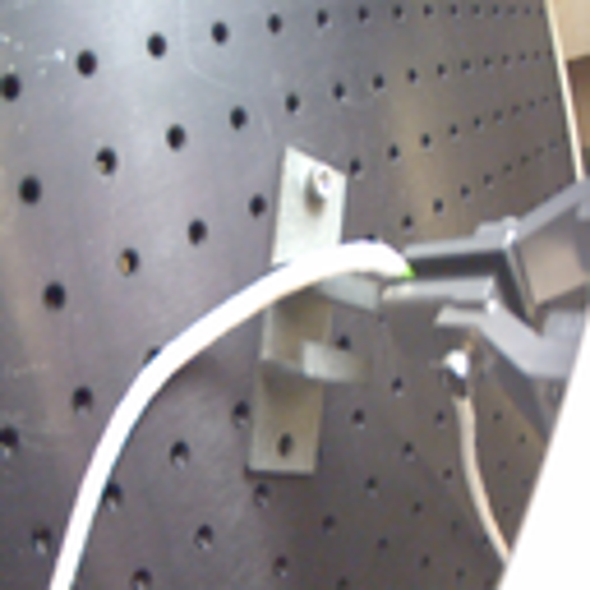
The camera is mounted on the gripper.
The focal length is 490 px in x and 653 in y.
Estimate depth: point (334, 389). Answer: 18.5cm
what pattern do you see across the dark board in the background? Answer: a grid of round holes
Tell me the distance from the camera to the fixture @ (301, 311). Answer: 17.1cm
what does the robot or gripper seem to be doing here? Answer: it seems to be handling or routing a cable near a bracket mounted on the board.
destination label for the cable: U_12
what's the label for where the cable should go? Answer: U_12
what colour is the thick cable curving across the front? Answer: the thick cable is white.
Judging from the image, how far is point (334, 389) from the fixture @ (301, 311)? Answer: 3.0cm
